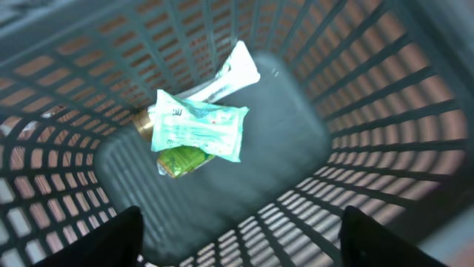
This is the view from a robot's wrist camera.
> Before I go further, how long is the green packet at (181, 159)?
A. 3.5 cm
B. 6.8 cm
B
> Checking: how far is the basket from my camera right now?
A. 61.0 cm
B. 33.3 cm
B
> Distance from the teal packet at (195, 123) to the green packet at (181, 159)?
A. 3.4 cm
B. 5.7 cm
B
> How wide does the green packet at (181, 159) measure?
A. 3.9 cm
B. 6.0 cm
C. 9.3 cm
A
